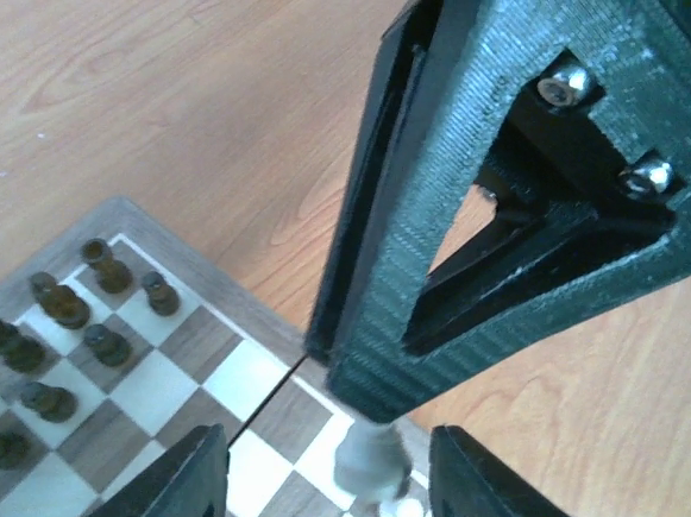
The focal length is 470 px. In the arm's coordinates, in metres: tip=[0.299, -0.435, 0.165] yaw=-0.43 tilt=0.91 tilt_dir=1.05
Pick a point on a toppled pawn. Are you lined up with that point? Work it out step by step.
Toppled pawn: at (162, 296)
Where the gripper would land if lowered straight down: (297, 492)
Error right in the picture ≈ -0.067 m
Error up in the picture ≈ 0.084 m
Picture right, in the arm's axes = (cos(yaw), sin(yaw)) = (cos(-0.43), sin(-0.43)) = (0.909, -0.417)
Picture up, in the arm's axes = (-sin(yaw), cos(yaw)) = (0.417, 0.909)
Move = error right × picture right + error up × picture up = -0.067 × (0.909, -0.417) + 0.084 × (0.417, 0.909) = (-0.026, 0.104) m
Goal = tip + move = (0.299, -0.435) + (-0.026, 0.104) = (0.273, -0.331) m
Distance to move = √((-0.026)² + 0.104²) = 0.107 m
Lined up (within 0.02 m)? 0.107 ≥ 0.02, so no
